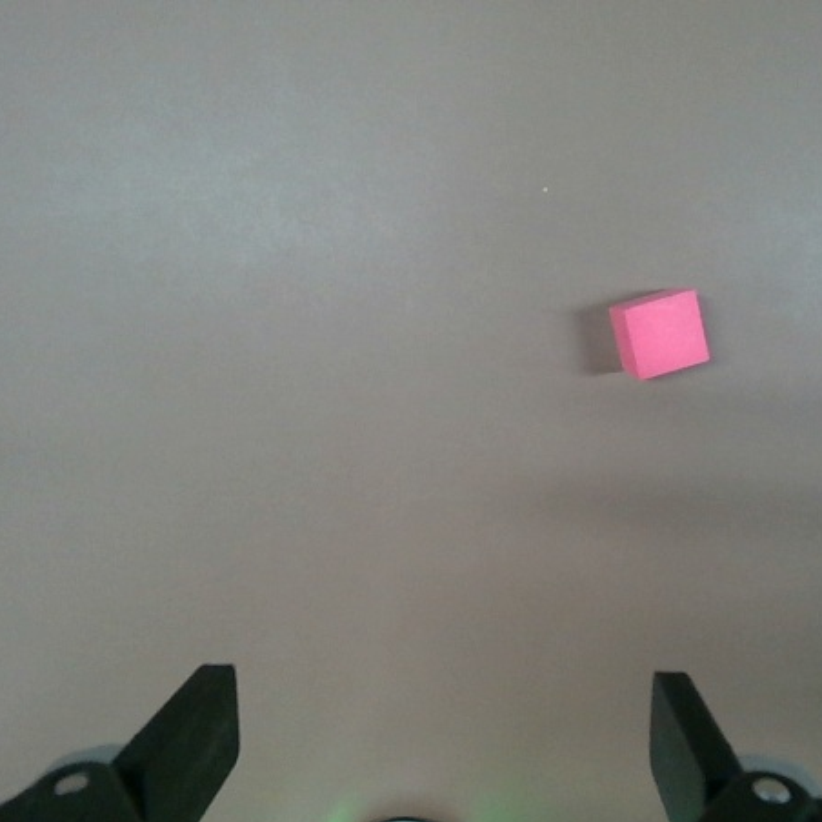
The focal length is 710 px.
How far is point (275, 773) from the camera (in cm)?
71.4
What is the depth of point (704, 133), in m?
0.59
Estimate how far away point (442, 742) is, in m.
0.71
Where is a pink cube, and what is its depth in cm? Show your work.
Position in the image: (659, 331)
Opposite edges: (651, 295), (670, 371)
Size in pixels = √((670 - 651)² + (371 - 295)²) = 78 px
True size ≈ 6.3 cm
Distance = focal length × true size / size in pixels = 710 × 6.3 / 78 = 57.3 cm
